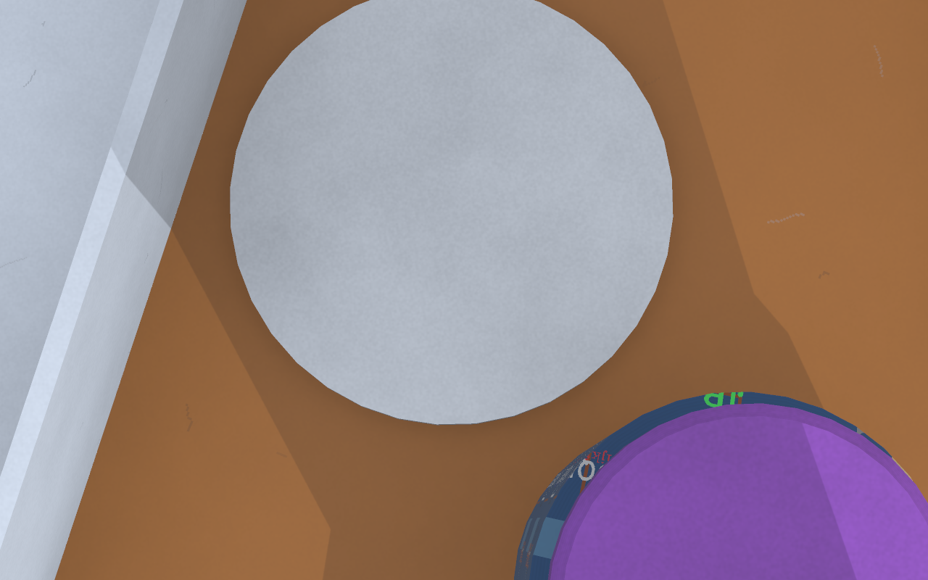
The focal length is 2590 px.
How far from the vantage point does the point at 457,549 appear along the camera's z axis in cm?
53.6

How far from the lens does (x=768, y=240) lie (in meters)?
0.542

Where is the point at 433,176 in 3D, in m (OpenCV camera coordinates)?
(-0.006, -0.024, 0.539)

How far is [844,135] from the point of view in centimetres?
54.4

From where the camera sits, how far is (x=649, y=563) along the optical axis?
38.6cm

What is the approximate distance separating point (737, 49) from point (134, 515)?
159mm

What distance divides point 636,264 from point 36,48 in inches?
5.25

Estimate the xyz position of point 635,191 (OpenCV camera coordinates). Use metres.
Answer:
(0.036, -0.021, 0.539)

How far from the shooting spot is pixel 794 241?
0.542 meters

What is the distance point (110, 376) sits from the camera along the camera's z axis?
0.524 m

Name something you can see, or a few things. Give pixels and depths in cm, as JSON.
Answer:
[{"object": "coaster", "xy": [451, 206], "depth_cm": 53.8}]

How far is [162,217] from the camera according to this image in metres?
0.526

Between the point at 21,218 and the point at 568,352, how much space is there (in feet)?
0.384

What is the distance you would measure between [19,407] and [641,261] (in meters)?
0.132

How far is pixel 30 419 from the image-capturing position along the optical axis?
0.464m
